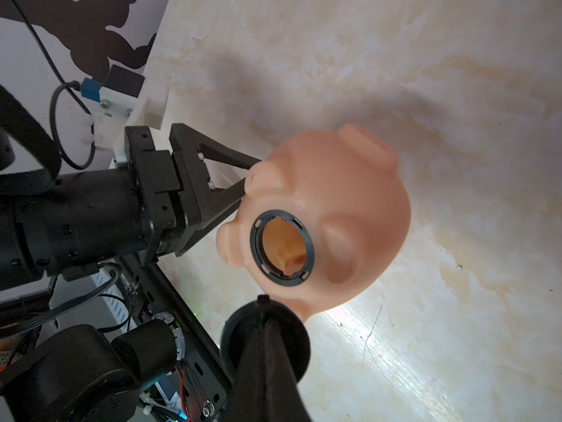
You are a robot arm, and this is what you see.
The small black round plug at column 237, row 340 sits 89 mm from the camera.
Looking through the camera, the peach-pink piggy bank at column 356, row 204 is about 120 mm away.
The point at column 252, row 135 sits 252 mm from the camera.
